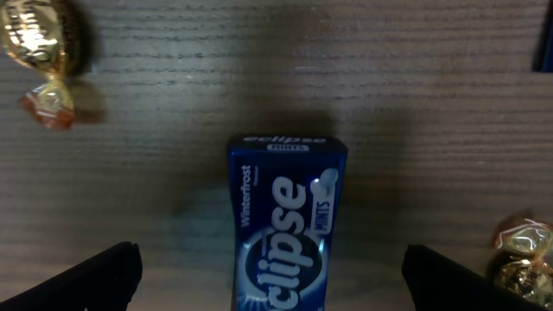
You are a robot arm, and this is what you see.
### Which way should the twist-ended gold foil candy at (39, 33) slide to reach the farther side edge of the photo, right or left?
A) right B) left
A

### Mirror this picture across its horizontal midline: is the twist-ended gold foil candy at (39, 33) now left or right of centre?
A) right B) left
B

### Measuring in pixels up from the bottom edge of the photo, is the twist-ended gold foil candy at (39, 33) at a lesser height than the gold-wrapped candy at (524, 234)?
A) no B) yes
A

